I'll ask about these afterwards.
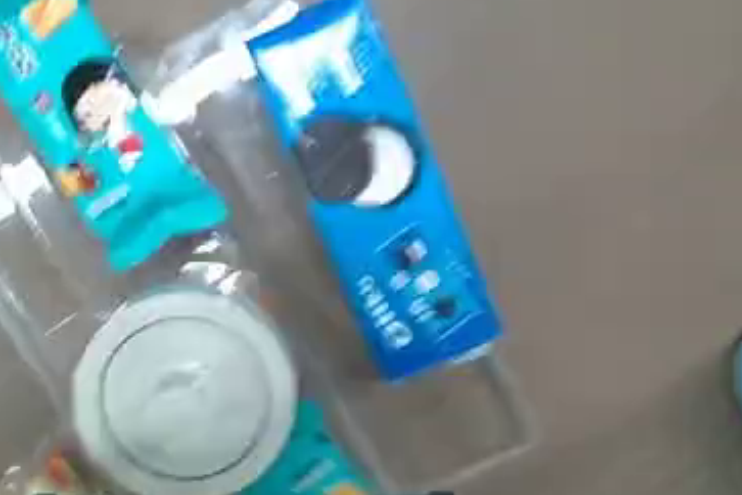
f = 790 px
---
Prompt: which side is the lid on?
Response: Left

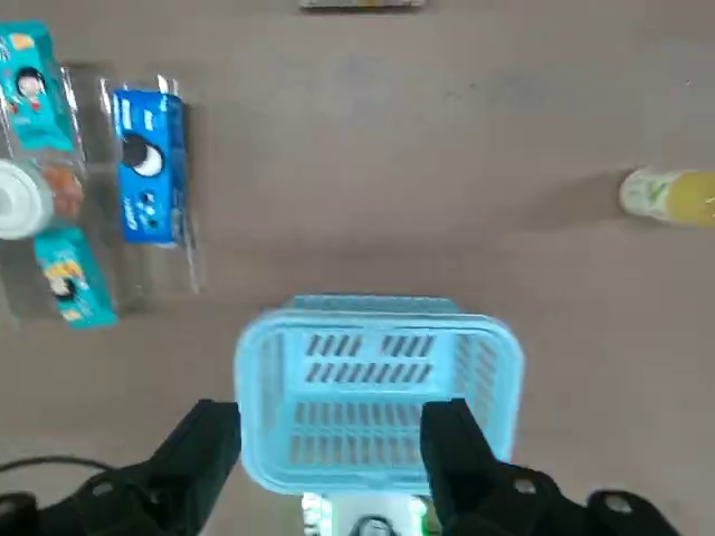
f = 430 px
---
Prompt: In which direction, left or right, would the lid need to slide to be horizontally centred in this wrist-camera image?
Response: Right

